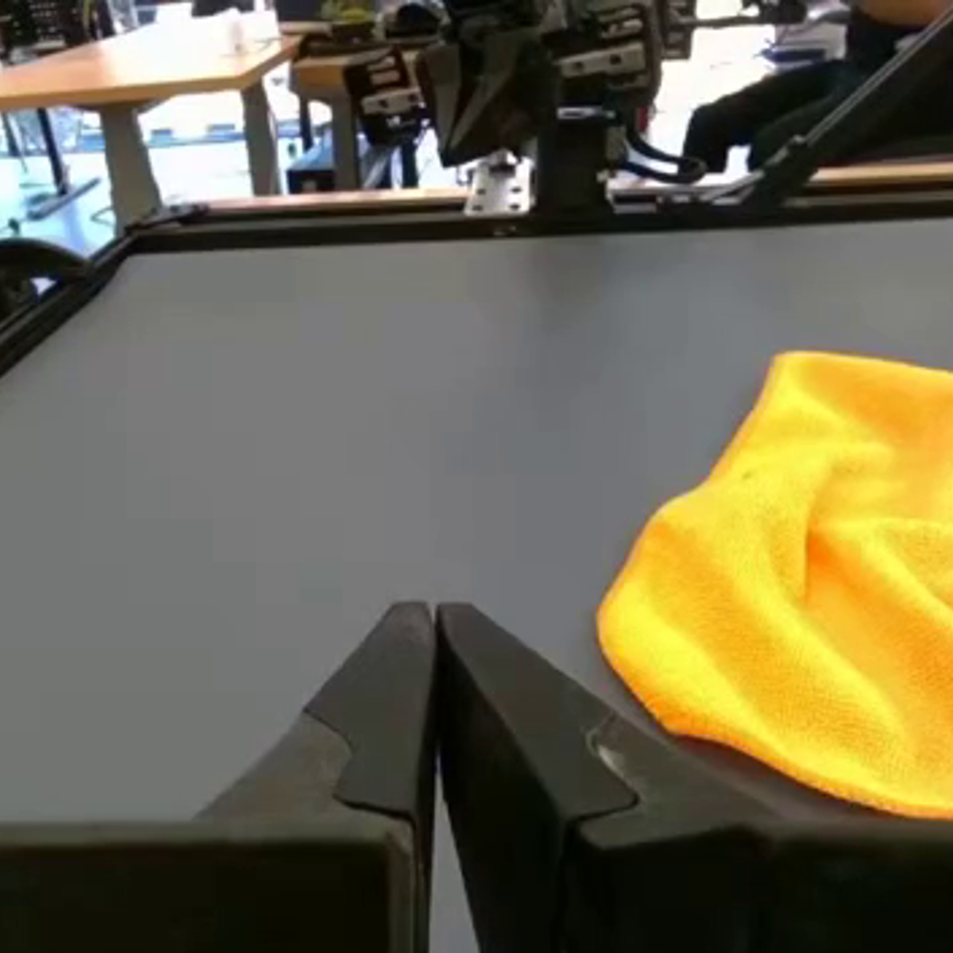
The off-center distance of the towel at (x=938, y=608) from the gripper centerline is 169 millimeters right.
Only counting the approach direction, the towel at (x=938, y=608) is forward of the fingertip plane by 141 millimeters.
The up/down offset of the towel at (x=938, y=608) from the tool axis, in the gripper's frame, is 67 millimeters down.
